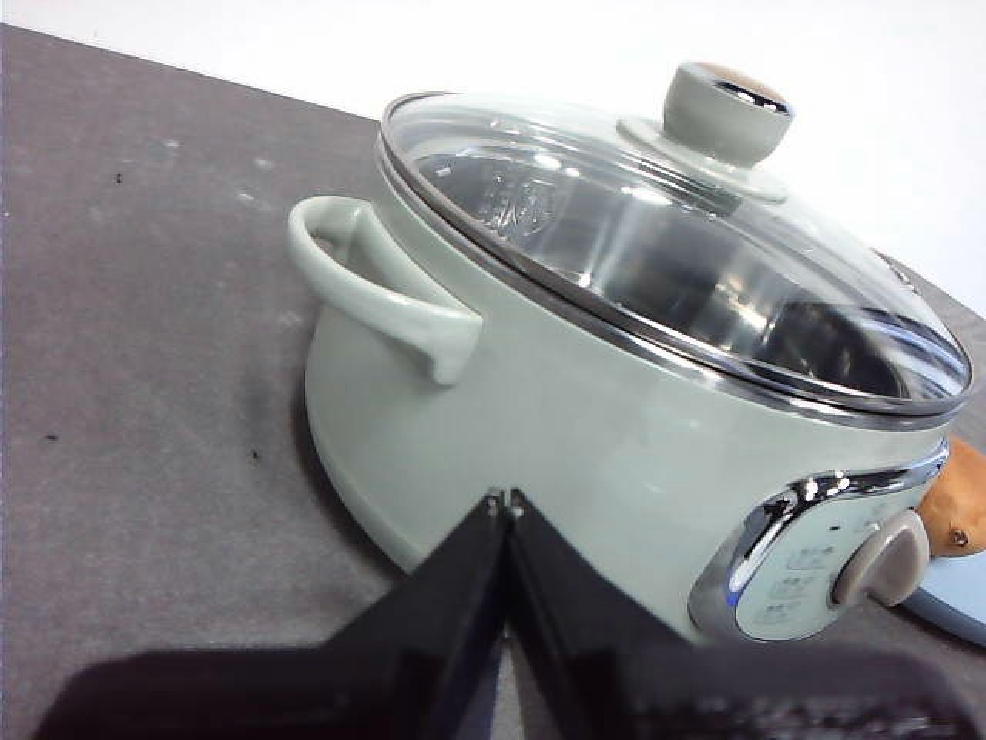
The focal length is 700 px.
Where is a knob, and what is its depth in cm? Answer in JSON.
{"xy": [888, 566], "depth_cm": 23.8}
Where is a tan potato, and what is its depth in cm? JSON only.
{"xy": [952, 507], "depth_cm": 38.0}
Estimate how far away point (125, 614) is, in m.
0.22
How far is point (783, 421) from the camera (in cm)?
18.4
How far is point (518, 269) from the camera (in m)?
0.18
